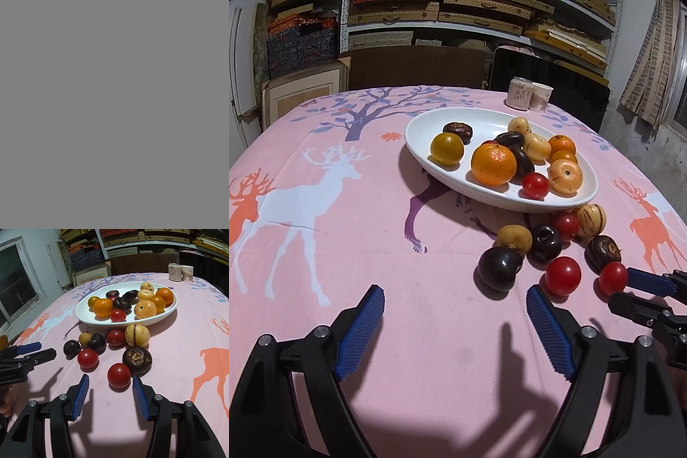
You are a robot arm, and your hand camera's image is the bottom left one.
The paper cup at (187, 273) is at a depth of 34.4 centimetres.
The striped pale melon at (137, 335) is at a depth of 14.7 centimetres.
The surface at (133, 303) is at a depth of 27.0 centimetres.
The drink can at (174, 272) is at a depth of 36.3 centimetres.
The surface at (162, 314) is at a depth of 16.3 centimetres.
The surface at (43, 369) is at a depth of 18.7 centimetres.
